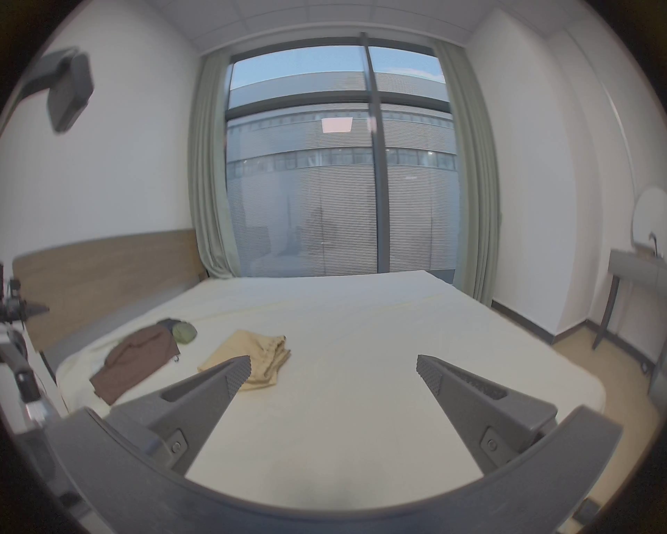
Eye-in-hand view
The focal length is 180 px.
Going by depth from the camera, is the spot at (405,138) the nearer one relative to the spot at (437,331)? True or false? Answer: False.
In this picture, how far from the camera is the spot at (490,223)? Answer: 4.1 ft.
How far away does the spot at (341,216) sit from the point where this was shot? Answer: 5.1 ft.
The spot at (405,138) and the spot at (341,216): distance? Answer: 3.0 ft.
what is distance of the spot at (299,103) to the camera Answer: 4.1 ft.
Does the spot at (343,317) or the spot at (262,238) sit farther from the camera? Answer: The spot at (262,238).
